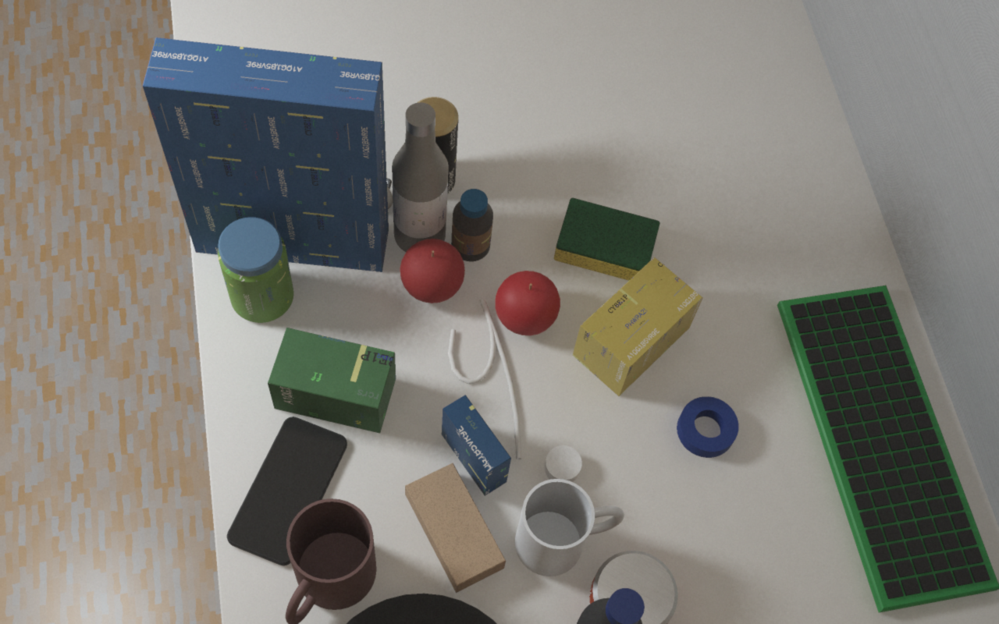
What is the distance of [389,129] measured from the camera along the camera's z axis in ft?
4.908

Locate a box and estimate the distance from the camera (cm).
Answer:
[454,527], 124.4 cm

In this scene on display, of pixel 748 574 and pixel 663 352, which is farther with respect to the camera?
pixel 663 352

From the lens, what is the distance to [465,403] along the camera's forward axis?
4.126 feet

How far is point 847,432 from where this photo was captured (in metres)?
1.331

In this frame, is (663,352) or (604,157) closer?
(663,352)

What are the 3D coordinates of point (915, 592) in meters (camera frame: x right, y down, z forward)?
(0.422, 0.285, 1.255)

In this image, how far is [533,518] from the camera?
50.38 inches

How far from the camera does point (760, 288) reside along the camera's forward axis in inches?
56.14

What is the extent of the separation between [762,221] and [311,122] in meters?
0.584

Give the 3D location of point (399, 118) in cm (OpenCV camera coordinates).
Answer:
(-12.1, -23.6, 150.4)

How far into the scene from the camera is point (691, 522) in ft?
4.240

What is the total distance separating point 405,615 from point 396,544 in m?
0.078

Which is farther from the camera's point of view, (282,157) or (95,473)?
(95,473)

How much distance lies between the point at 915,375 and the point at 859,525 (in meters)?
0.194

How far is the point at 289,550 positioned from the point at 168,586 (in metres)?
0.830

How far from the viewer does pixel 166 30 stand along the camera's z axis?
2373 mm

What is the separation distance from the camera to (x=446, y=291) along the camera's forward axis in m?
1.350
